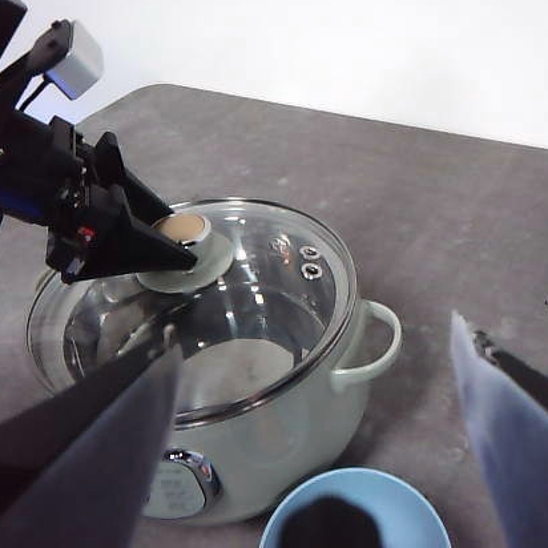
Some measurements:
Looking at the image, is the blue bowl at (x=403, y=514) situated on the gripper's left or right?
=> right
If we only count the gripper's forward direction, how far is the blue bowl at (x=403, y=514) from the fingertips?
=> 19.0 centimeters
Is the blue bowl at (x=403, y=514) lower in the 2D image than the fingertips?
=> yes
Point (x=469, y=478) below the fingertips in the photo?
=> yes
